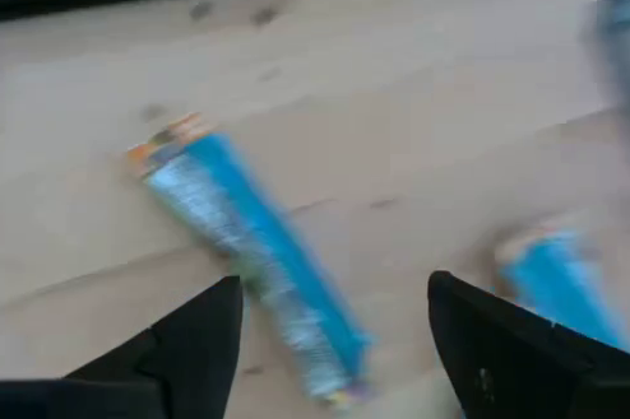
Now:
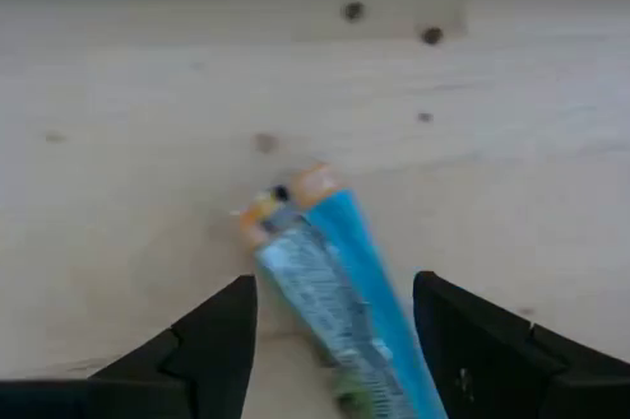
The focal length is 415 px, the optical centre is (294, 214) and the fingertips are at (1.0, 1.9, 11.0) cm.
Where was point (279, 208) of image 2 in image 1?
[164, 146]
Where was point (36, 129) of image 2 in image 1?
out of view
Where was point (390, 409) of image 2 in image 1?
[277, 278]
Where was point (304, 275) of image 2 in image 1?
[184, 189]
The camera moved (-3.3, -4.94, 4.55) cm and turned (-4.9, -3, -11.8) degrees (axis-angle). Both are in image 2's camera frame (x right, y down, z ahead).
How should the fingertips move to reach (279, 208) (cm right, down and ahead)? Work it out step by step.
In image 1: (164, 146)
Lens distortion: small
Without the rotation = (164, 146) rotated by (4.9, 3, 11.8) degrees = (205, 87)
Disparity in y = 87 - 208 = -121 px
Pixels from centre = 87 - 214 = -127 px
Depth = (focal length * move down - pixels from centre * move ahead) / disparity = (415 * (-4.94) - (-127) * 4.55) / (-121) = (-2050.1 - (-577.85)) / (-121) = -1472.25 / (-121) = 12.2 cm
Right of the camera = (x - centre x) * depth / focal length = (279 - 294) * 12.2 / 415 = -0.4 cm
Down from the camera = (y - centre y) * depth / focal length = (208 - 214) * 12.2 / 415 = -0.2 cm
From the fingertips = (right, down, depth) - fingertips = (-0.4, -0.2, 12.2) - (1.0, 1.9, 11.0) = (-1.4, -2.1, 1.2) cm
Between the fingers? no
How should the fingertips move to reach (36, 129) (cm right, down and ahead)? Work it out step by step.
In image 1: out of view, so can't triangulate
Estimated depth ≈ 12.3 cm
Right of the camera = (x - centre x) * depth / focal length = (36 - 294) * 12.3 / 415 = -7.6 cm
Down from the camera = (y - centre y) * depth / focal length = (129 - 214) * 12.3 / 415 = -2.5 cm
From the fingertips = (right, down, depth) - fingertips = (-7.6, -2.5, 12.3) - (1.0, 1.9, 11.0) = (-8.6, -4.4, 1.3) cm
Between the fingers? no
